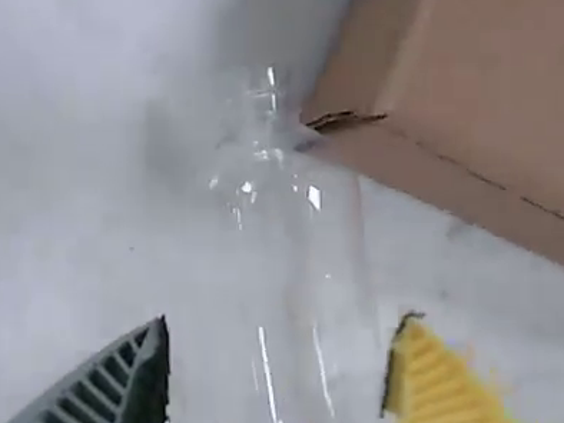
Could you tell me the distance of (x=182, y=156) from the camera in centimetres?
17.9

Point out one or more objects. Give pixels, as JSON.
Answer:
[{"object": "clear bottle", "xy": [289, 236]}]

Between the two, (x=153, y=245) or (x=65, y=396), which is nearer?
(x=65, y=396)

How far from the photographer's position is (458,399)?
10.6 centimetres

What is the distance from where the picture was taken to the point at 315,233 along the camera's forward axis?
0.192 m

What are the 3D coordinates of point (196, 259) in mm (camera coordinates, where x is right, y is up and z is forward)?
(-24, -13, 178)

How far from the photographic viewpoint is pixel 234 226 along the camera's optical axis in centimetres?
18.3

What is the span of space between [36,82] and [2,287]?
2.17 inches

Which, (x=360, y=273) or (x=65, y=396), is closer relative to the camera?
(x=65, y=396)

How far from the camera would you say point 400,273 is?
0.656 ft

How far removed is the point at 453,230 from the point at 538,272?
0.103 ft

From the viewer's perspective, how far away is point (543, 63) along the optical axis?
20.4cm

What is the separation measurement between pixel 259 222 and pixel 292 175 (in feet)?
0.056

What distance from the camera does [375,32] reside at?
17.1 cm

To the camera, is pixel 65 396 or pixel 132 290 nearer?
pixel 65 396

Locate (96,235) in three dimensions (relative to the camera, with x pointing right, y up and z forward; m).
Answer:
(-0.050, -0.006, 0.170)

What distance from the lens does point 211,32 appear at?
7.31 inches

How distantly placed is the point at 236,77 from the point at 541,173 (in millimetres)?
96
